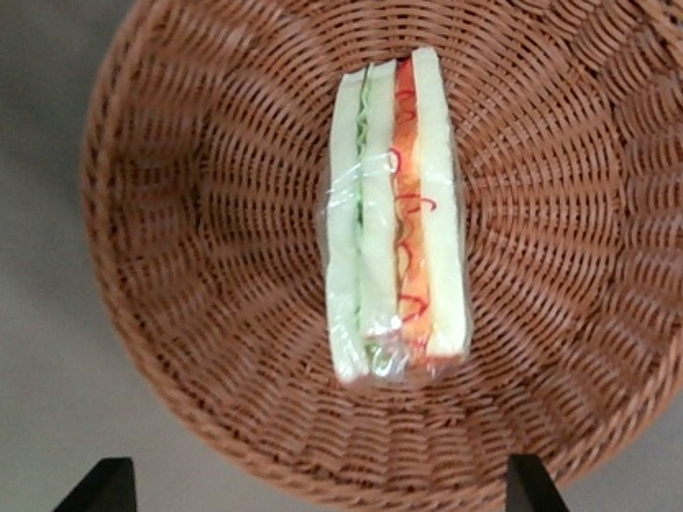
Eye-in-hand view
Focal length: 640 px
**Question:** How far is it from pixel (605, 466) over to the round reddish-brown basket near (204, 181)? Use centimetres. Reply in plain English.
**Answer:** About 26.6 centimetres, straight-line.

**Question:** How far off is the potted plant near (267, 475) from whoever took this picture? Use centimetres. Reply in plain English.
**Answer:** I'd need a view that shows the potted plant, and this one doesn't.

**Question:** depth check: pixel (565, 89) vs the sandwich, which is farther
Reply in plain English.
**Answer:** Pixel (565, 89) is the farther one.

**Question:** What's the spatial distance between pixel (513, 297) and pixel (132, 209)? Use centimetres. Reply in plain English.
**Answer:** Around 19.0 centimetres, point to point.

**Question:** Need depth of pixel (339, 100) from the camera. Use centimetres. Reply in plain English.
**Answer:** That's 28.3 centimetres.

